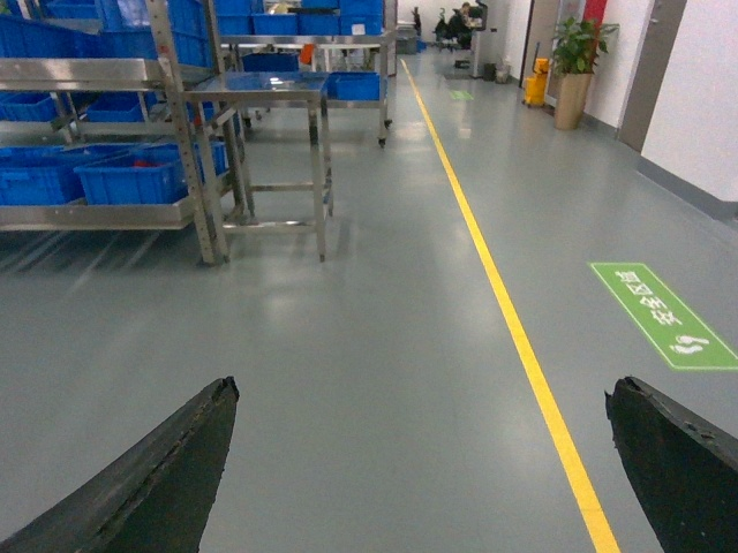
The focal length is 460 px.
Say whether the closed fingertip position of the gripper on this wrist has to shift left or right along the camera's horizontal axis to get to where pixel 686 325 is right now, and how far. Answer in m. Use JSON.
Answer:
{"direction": "right", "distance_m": 1.208}

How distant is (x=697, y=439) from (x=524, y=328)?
1.782 metres

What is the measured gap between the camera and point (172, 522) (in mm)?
74

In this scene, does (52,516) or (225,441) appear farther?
(225,441)

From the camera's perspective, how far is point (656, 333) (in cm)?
176.1

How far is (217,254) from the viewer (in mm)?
2274

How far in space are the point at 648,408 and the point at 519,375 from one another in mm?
1552

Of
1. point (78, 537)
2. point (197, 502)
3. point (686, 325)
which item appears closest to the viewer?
point (78, 537)

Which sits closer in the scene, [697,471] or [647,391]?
[697,471]

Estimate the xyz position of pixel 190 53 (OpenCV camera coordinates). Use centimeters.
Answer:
(-86.6, -109.3, 215.5)

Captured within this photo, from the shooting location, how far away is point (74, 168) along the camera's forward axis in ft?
6.118

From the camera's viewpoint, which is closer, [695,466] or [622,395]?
[695,466]

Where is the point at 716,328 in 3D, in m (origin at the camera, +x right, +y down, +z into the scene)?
(1.320, 0.163, 1.790)

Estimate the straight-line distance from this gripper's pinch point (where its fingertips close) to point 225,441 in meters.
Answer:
0.041

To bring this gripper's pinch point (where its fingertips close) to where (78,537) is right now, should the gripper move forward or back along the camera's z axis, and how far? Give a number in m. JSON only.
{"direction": "back", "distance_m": 0.043}

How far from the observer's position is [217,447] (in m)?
0.089

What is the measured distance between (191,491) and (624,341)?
1.900 metres

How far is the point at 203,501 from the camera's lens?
3.35 inches

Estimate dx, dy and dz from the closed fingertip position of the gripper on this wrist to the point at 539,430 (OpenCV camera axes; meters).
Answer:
(0.466, 0.397, 1.252)

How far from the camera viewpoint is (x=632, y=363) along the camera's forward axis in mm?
1611

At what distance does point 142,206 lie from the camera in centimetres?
189.3

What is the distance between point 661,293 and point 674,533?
2.271 meters

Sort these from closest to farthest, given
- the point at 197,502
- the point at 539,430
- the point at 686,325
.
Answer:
the point at 197,502 < the point at 539,430 < the point at 686,325

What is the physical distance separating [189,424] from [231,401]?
0.058ft

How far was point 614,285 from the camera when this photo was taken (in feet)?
6.794

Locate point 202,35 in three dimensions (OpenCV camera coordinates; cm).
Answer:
(-84.7, -122.9, 224.5)
